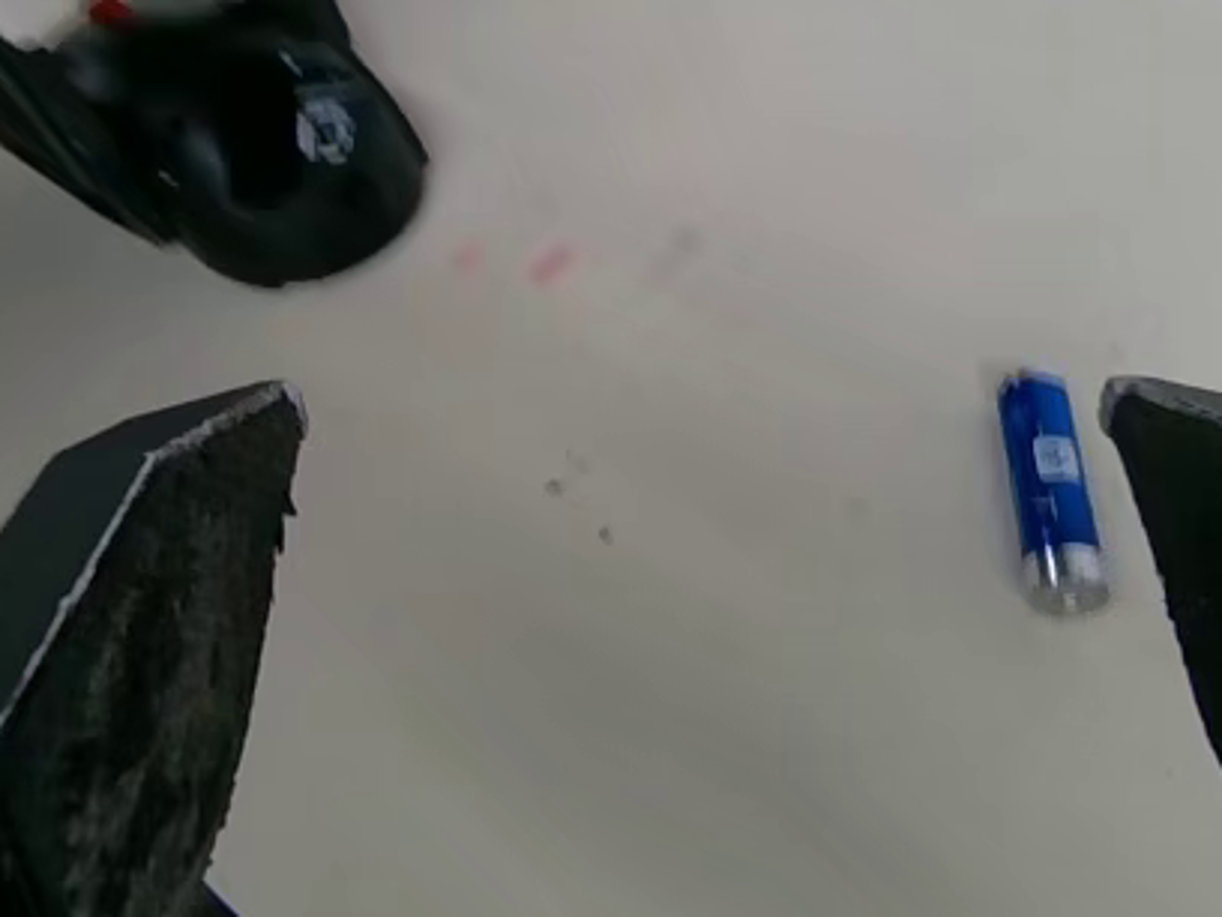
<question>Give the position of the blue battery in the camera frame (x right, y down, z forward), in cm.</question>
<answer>(8.2, 4.1, 19.8)</answer>
